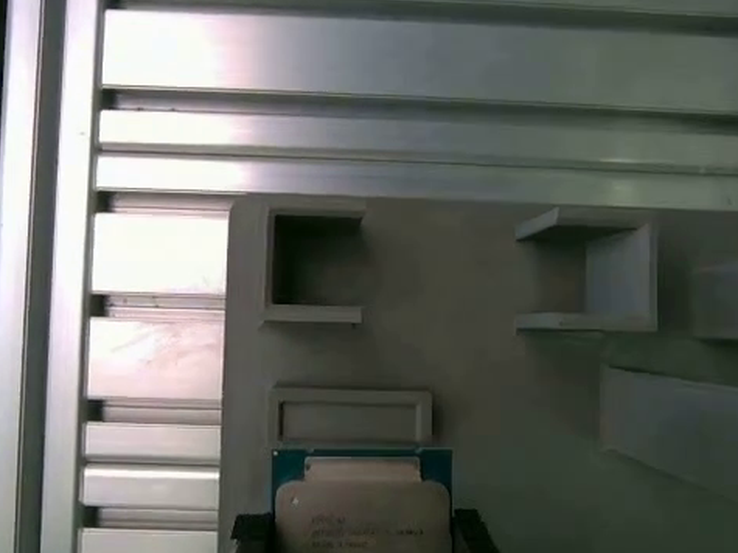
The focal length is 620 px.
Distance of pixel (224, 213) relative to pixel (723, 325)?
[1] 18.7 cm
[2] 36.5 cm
1
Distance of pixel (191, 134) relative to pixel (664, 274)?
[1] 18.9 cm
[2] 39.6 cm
1
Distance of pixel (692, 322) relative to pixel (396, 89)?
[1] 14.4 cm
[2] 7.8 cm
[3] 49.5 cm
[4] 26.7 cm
1
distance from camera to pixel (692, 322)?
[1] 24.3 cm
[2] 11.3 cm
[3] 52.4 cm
1
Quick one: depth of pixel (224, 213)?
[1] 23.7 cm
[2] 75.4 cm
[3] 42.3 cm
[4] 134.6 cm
1
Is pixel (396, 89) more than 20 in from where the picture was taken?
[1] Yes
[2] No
2
